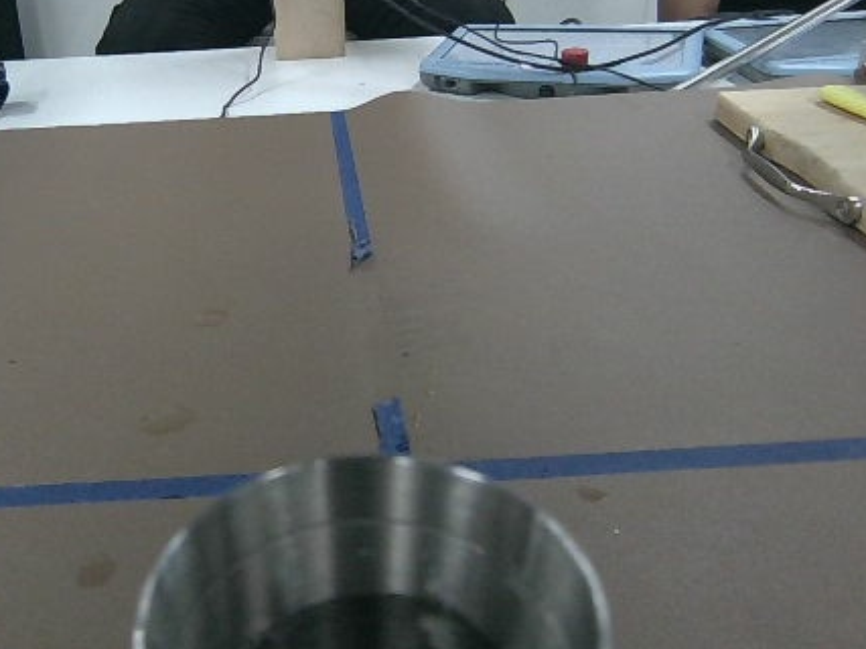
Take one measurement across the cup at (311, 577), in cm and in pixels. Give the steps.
True size ≈ 9.7 cm
Opposite edges: (147, 577), (597, 577)
Apparent size = 597 − 147 = 450 px
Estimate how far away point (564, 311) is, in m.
0.386
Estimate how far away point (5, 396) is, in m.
0.352
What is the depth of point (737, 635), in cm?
23.2
